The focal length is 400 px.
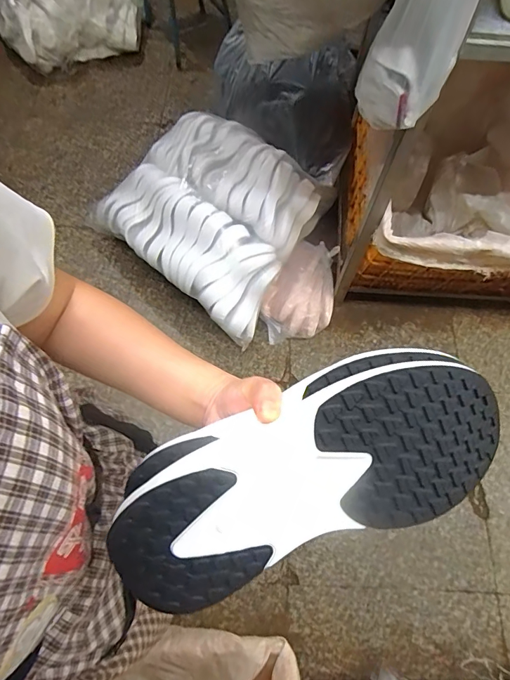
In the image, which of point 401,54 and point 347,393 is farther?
point 401,54

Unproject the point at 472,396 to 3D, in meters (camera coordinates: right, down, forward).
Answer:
(0.150, 0.039, 0.279)

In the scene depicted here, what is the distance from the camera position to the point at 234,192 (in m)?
1.31

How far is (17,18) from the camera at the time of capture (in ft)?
6.68

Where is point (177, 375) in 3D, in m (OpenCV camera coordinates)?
(-0.071, 0.033, 0.371)

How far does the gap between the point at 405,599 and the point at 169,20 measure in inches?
115.08

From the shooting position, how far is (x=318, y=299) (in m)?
1.44

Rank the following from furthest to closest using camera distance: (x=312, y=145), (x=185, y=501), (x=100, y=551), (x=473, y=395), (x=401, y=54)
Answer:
1. (x=312, y=145)
2. (x=401, y=54)
3. (x=100, y=551)
4. (x=473, y=395)
5. (x=185, y=501)

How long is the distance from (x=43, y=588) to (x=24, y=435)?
0.11 metres

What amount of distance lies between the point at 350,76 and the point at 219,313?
1.00 metres

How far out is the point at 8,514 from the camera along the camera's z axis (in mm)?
207

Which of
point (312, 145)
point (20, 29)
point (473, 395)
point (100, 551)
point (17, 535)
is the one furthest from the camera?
point (20, 29)

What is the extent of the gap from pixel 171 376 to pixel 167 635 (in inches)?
24.63

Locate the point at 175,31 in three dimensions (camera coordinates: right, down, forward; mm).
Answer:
(-444, -1733, 2267)

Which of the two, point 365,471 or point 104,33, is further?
point 104,33

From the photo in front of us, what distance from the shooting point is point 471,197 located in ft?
4.07

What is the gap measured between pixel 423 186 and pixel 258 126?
65.1 cm

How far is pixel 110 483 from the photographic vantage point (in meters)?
0.42

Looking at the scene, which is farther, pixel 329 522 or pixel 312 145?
pixel 312 145

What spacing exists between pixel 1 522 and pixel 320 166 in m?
1.45

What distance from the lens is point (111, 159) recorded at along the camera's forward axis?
1860 millimetres

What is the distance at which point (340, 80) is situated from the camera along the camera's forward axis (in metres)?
1.42

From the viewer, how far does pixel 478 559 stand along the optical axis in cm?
122.4
